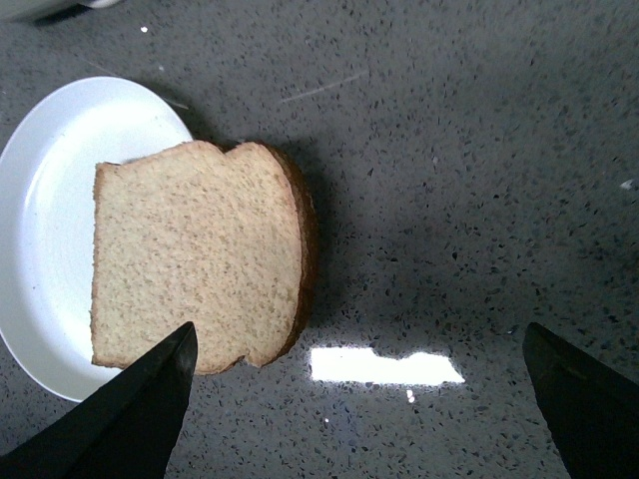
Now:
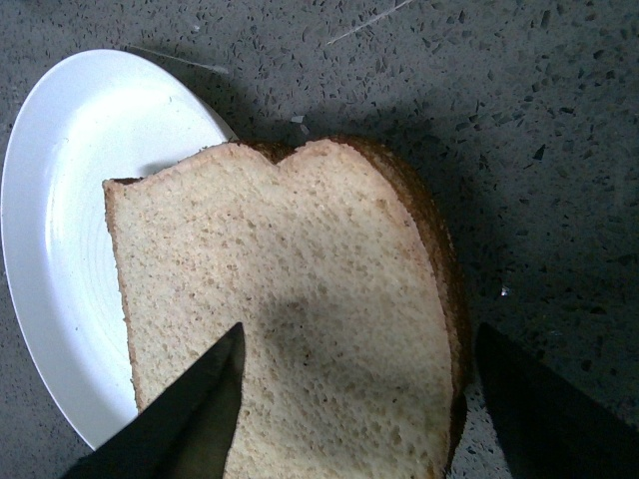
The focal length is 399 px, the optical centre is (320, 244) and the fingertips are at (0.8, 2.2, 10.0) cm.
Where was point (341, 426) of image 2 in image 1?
[242, 307]
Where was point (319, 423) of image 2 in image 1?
[229, 309]
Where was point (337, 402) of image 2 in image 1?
[241, 293]
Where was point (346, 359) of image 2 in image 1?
[249, 266]
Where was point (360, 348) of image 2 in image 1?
[258, 258]
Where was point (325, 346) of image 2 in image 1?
[239, 260]
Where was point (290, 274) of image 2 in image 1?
[223, 218]
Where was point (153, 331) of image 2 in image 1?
[117, 271]
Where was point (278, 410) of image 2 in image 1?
[204, 306]
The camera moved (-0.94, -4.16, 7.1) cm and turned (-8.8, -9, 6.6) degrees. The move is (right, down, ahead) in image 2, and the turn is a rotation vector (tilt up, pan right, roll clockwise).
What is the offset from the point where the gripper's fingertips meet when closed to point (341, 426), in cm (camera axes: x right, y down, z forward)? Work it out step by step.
Same point in image 1: (242, 307)
Lens distortion: small
With the camera's turn undone = (242, 307) rotated by (8.8, 9, -6.6) degrees = (310, 249)
Disparity in y = 249 - 426 = -177 px
Pixels from centre = 249 - 244 = 5 px
Depth = (focal length × move down - pixels from centre × move ahead) / disparity = (399 × (-4.16) - 5 × 7.1) / (-177) = (-1659.84 - 35.5) / (-177) = -1695.34 / (-177) = 9.6 cm
Right of the camera = (x - centre x) × depth / focal length = (341 - 320) × 9.6 / 399 = 0.5 cm
Down from the camera = (y - centre y) × depth / focal length = (426 - 244) × 9.6 / 399 = 4.4 cm
Offset = (right, down, depth) - fingertips = (0.5, 4.4, 9.6) - (0.8, 2.2, 10.0) = (-0.3, 2.2, -0.4) cm
Would closing now pinch that exact spot? maybe
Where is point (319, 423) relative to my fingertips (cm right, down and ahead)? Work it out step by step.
Same point in image 1: (229, 309)
Lens distortion: small
With the camera's turn undone = (229, 309) rotated by (8.8, 9, -6.6) degrees = (298, 253)
Disparity in y = 253 - 423 = -170 px
Pixels from centre = 253 - 244 = 9 px
Depth = (focal length × move down - pixels from centre × move ahead) / disparity = (399 × (-4.16) - 9 × 7.1) / (-170) = (-1659.84 - 63.9) / (-170) = -1723.74 / (-170) = 10.1 cm
Right of the camera = (x - centre x) × depth / focal length = (319 - 320) × 10.1 / 399 = 0.0 cm
Down from the camera = (y - centre y) × depth / focal length = (423 - 244) × 10.1 / 399 = 4.5 cm
Offset = (right, down, depth) - fingertips = (0.0, 4.5, 10.1) - (0.8, 2.2, 10.0) = (-0.8, 2.3, 0.1) cm
Would closing now pinch that exact spot? no
